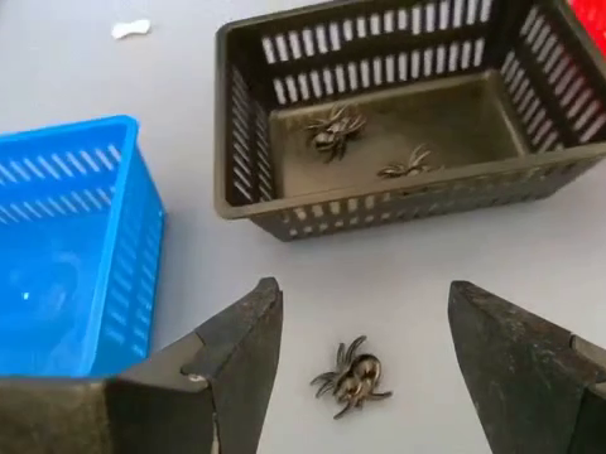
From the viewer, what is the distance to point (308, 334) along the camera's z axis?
18.1 cm

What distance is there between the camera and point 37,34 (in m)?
0.328

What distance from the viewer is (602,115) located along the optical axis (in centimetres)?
15.2

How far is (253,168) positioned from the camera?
0.189m

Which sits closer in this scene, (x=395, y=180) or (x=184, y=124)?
(x=395, y=180)

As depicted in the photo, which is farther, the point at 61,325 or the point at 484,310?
the point at 61,325

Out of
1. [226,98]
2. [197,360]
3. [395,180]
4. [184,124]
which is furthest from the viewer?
[184,124]

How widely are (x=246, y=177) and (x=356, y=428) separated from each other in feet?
0.371

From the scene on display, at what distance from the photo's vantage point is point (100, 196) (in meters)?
0.216

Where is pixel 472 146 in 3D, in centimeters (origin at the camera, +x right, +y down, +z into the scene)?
(8.8, -4.2, 20.9)

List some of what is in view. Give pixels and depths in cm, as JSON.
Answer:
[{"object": "black tray", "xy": [414, 126], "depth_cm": 22.2}, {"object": "small dark spider", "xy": [350, 377], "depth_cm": 16.7}, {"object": "blue tray", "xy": [24, 240], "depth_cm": 22.9}]

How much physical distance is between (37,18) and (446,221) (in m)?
0.361

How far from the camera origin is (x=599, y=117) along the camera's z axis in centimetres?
15.4

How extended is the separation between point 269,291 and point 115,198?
0.092 meters

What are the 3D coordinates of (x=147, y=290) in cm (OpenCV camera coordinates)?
(-7.0, 2.9, 18.6)

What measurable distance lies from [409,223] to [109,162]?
14.7cm

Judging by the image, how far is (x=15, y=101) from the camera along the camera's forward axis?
0.293 meters

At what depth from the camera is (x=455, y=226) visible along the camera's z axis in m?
0.193
